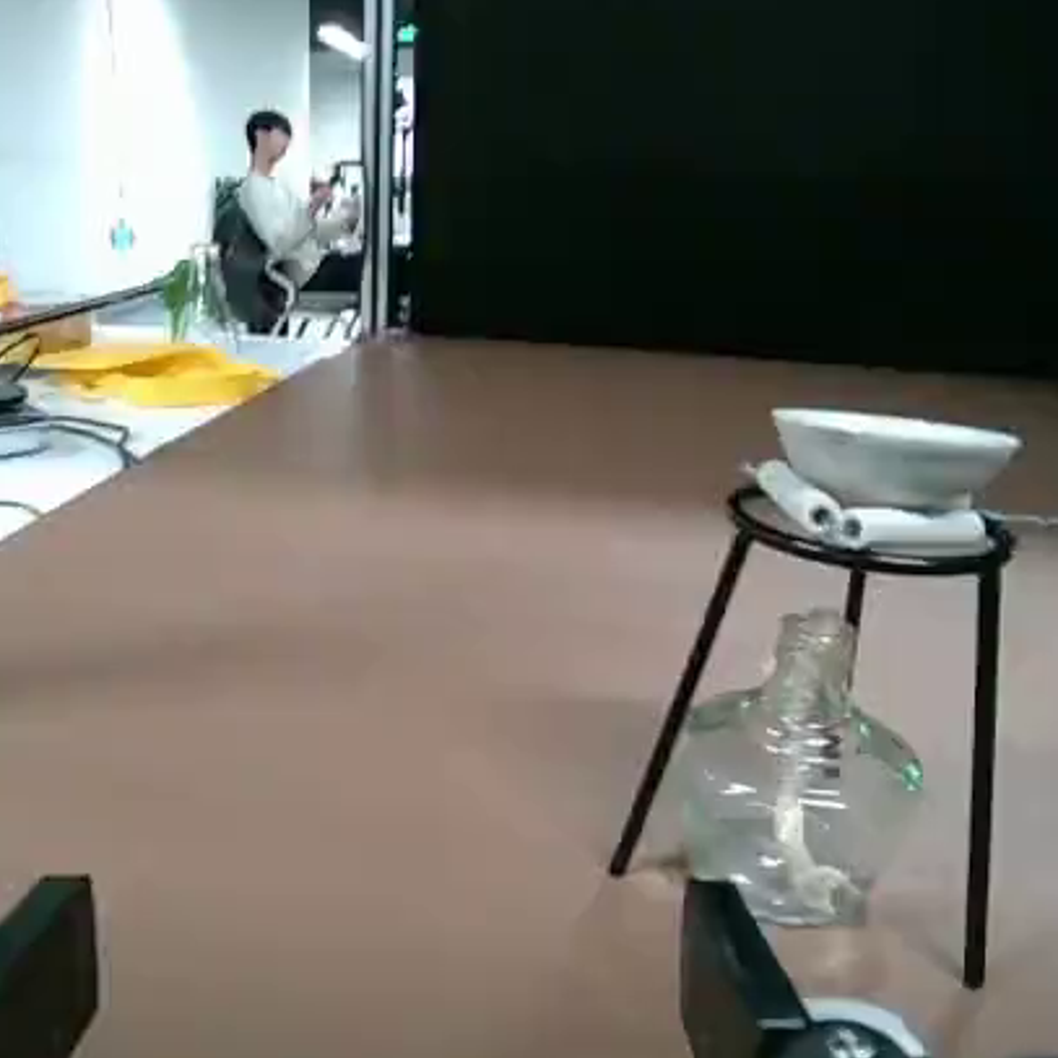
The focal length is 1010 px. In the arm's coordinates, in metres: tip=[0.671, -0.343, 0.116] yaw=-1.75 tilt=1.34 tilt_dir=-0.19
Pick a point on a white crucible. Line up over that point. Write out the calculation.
White crucible: pixel (895, 456)
Where the gripper would land: below the picture
Gap right in the picture ≈ 0.123 m
Gap up in the picture ≈ 0.131 m
Picture right, in the arm's axes = (cos(yaw), sin(yaw)) = (cos(-1.75), sin(-1.75)) = (-0.178, -0.984)
Picture up, in the arm's axes = (-sin(yaw), cos(yaw)) = (0.984, -0.178)
Move = gap right * picture right + gap up * picture up = 0.123 * (-0.178, -0.984) + 0.131 * (0.984, -0.178) = (0.107, -0.144) m
New position = tip + move = (0.671, -0.343) + (0.107, -0.144) = (0.778, -0.487) m
Distance to move = sqrt(0.107^2 + (-0.144)^2) = 0.179 m
Lined up before moving (within 0.02 m)? 0.179 >= 0.02, so no
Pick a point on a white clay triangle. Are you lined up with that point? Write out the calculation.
White clay triangle: pixel (835, 516)
Where the gripper would land: below the picture
Gap right in the picture ≈ 0.109 m
Gap up in the picture ≈ 0.131 m
Picture right, in the arm's axes = (cos(yaw), sin(yaw)) = (cos(-1.75), sin(-1.75)) = (-0.178, -0.984)
Picture up, in the arm's axes = (-sin(yaw), cos(yaw)) = (0.984, -0.178)
Move = gap right * picture right + gap up * picture up = 0.109 * (-0.178, -0.984) + 0.131 * (0.984, -0.178) = (0.110, -0.131) m
New position = tip + move = (0.671, -0.343) + (0.110, -0.131) = (0.781, -0.474) m
Distance to move = sqrt(0.110^2 + (-0.131)^2) = 0.171 m
Lined up (within 0.02 m)? 0.171 >= 0.02, so no
